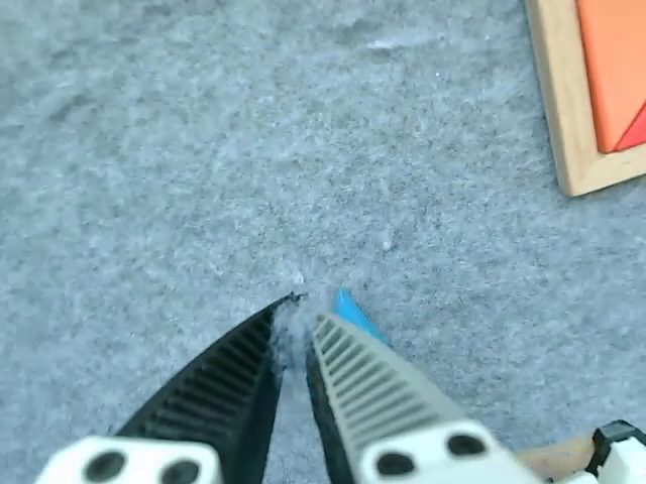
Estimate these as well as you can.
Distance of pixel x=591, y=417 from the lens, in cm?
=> 19.1 cm.
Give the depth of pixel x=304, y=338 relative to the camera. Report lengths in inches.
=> 4.9 in.
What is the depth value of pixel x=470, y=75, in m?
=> 0.138 m.
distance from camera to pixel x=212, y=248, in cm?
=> 16.7 cm.
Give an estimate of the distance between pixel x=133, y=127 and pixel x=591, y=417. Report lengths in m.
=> 0.210 m.
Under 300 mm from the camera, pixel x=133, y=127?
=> Yes.
